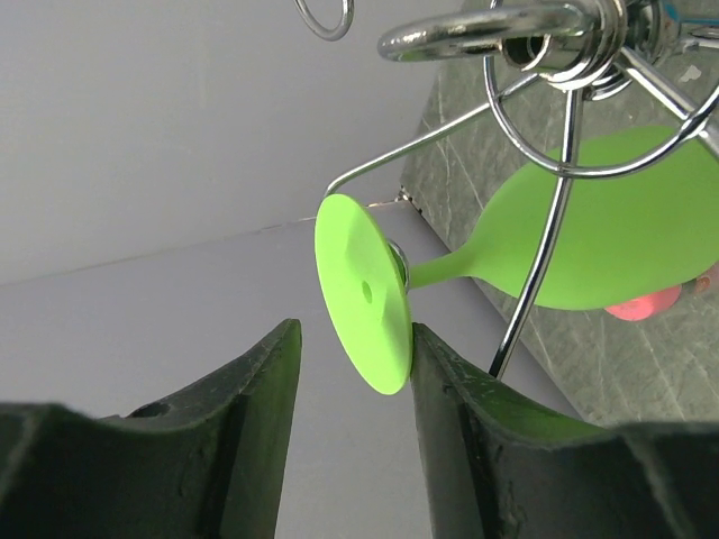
> Is point <345, 498> located more distant from the camera compared to point <266, 291>? Yes or no?
no
> Ranking point <398, 437> and point <495, 27> by distance from the camera, which comes out farther?
point <398, 437>
> Range to point <164, 469>? Report lengths in m. Leave out the unit.
0.050
> Please determine whether point <519, 404> is closer to the camera than point <331, 506>. Yes or no?
yes
> How far would I have to move to get from point <519, 404> to point <398, 437> in a straight line? Report lengths in m. Leave out the unit.
0.428
